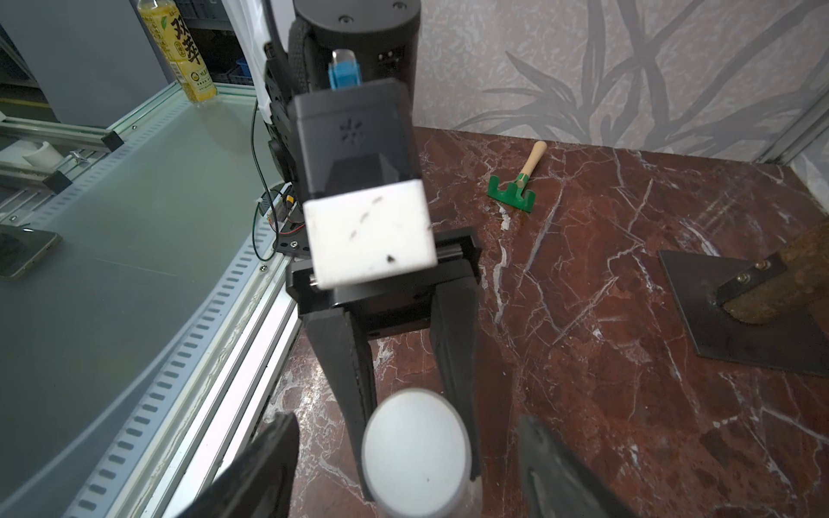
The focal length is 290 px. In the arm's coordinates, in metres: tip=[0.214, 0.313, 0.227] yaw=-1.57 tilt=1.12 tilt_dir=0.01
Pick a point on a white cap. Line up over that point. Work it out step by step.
White cap: pixel (416, 453)
Spot straight below the gripper: (407, 434)
Error right in the image: about 0.003 m
Error up in the image: about -0.006 m
Image right, in the arm's axes = (cos(yaw), sin(yaw)) = (cos(-1.57), sin(-1.57)) = (0.001, -1.000)
Image up, in the arm's axes = (-sin(yaw), cos(yaw)) = (1.000, 0.001)
Move = error right * image right + error up * image up = 0.003 * (0.001, -1.000) + (-0.006) * (1.000, 0.001) = (-0.006, -0.003) m
Goal = tip + move = (0.214, 0.313) + (-0.006, -0.003) = (0.208, 0.310) m
Length of the move = sqrt((-0.006)^2 + (-0.003)^2) = 0.007 m
Already lined up (within 0.02 m)? 0.007 < 0.02, so yes
